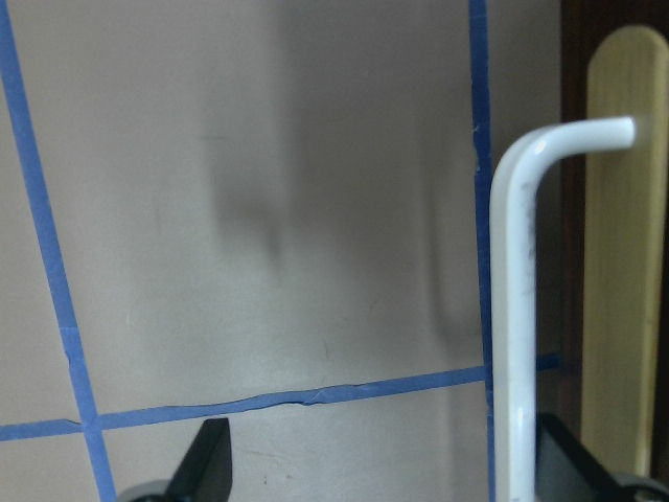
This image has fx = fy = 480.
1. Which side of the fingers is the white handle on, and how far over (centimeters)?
Right 5 cm
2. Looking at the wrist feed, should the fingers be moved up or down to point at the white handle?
Up
